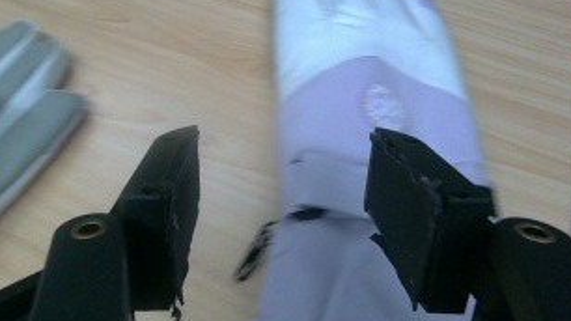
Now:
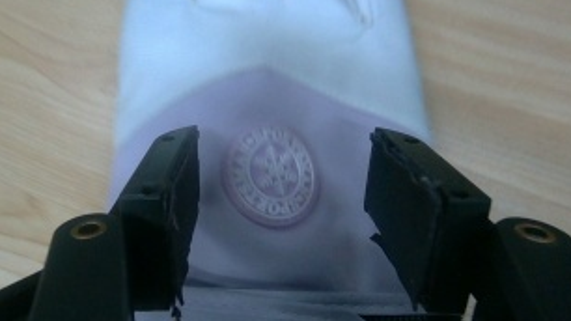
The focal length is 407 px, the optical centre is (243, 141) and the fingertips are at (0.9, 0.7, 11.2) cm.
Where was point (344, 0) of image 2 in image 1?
[415, 26]
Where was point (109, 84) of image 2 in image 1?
[256, 72]
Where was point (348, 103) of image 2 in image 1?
[421, 81]
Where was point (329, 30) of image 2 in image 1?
[409, 41]
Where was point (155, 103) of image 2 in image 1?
[311, 72]
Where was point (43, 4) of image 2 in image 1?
[203, 22]
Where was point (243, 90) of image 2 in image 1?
[363, 68]
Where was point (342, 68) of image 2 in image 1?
[417, 61]
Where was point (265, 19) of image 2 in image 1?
[374, 32]
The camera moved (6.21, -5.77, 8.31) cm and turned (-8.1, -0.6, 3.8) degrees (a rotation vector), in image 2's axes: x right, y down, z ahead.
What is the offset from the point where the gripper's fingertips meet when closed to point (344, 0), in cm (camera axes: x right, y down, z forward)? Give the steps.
Match in image 1: (415, 26)
Lens distortion: small
Without the rotation = (415, 26) rotated by (8.1, 0.6, -3.8) degrees = (419, -52)
Disparity in x = 419 - 344 = 75 px
Pixels from centre = 419 - 243 = 176 px
Depth = (focal length * move right - pixels from centre * move ahead) / disparity = (407 * 6.21 - 176 * 8.31) / 75 = (2527.47 - 1462.56) / 75 = 1064.91 / 75 = 14.2 cm
Right of the camera = (x - centre x) * depth / focal length = (344 - 243) * 14.2 / 407 = 3.5 cm
Down from the camera = (y - centre y) * depth / focal length = (0 - 141) * 14.2 / 407 = -4.9 cm
From the fingertips = (right, down, depth) - fingertips = (3.5, -4.9, 14.2) - (0.9, 0.7, 11.2) = (2.6, -5.6, 3.0) cm
Would closing now pinch that exact spot? no
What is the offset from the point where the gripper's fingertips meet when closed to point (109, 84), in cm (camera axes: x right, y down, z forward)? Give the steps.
Match in image 1: (256, 72)
Lens distortion: small
Without the rotation = (256, 72) rotated by (8.1, 0.6, -3.8) degrees = (254, 10)
Disparity in x = 254 - 109 = 145 px
Pixels from centre = 254 - 243 = 11 px
Depth = (focal length * move right - pixels from centre * move ahead) / disparity = (407 * 6.21 - 11 * 8.31) / 145 = (2527.47 - 91.41) / 145 = 2436.06 / 145 = 16.8 cm
Right of the camera = (x - centre x) * depth / focal length = (109 - 243) * 16.8 / 407 = -5.5 cm
Down from the camera = (y - centre y) * depth / focal length = (84 - 141) * 16.8 / 407 = -2.4 cm
From the fingertips = (right, down, depth) - fingertips = (-5.5, -2.4, 16.8) - (0.9, 0.7, 11.2) = (-6.4, -3.1, 5.6) cm
Would closing now pinch that exact spot? no
